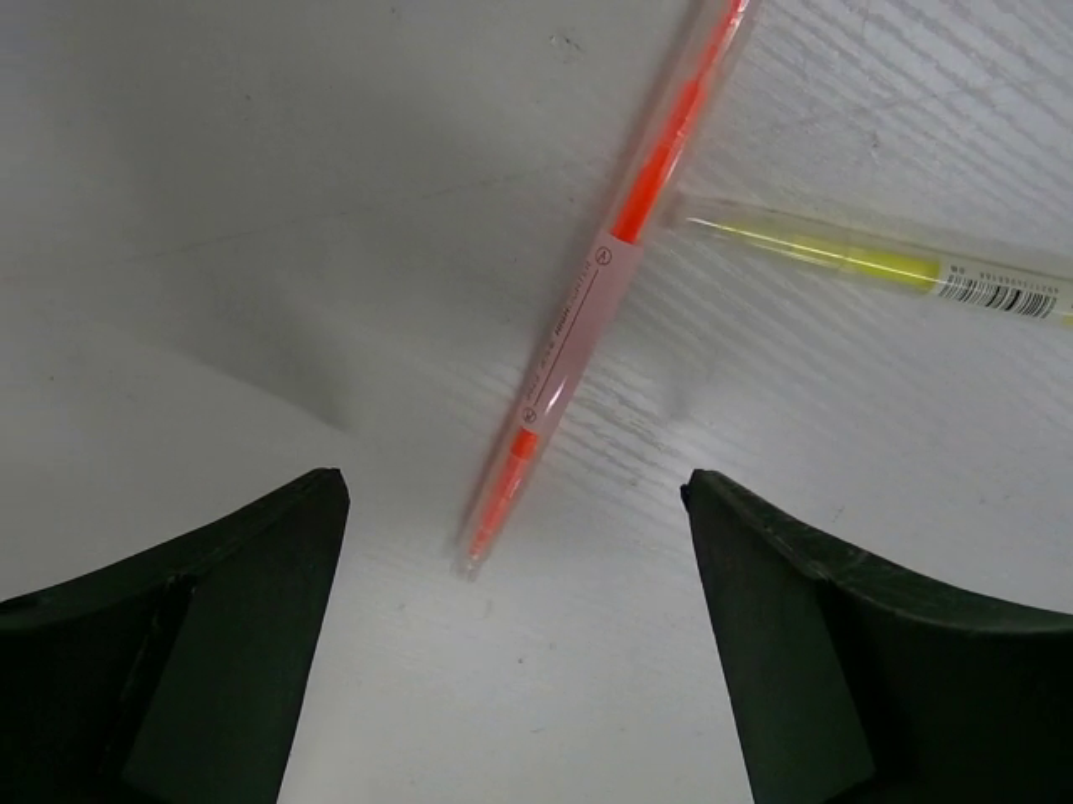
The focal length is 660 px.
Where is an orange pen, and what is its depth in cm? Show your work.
Position in the image: (612, 260)
Edge pixels: (580, 273), (624, 294)
Apparent size = sqrt((624 - 580)^2 + (294 - 273)^2) = 49 px
Real size ≈ 1.1 cm
Depth = focal length * real size / apparent size = 660 * 1.1 / 49 = 14.8 cm
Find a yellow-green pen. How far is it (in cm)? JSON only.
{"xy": [917, 268], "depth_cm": 13.6}
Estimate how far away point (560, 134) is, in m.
0.13
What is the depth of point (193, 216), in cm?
13.6
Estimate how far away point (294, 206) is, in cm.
13.4
